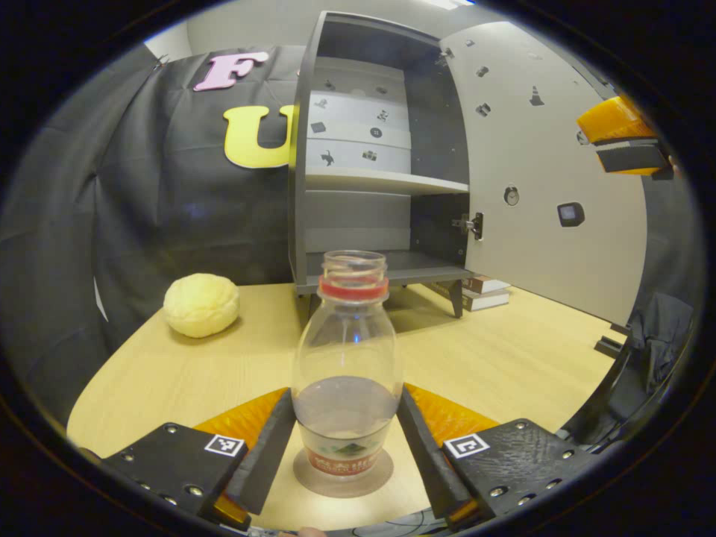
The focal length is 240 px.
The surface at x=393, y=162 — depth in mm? Approximately 694 mm.
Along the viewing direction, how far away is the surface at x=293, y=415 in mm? Roughly 116 mm.
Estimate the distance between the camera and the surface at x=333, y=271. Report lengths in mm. 109 mm from the camera.
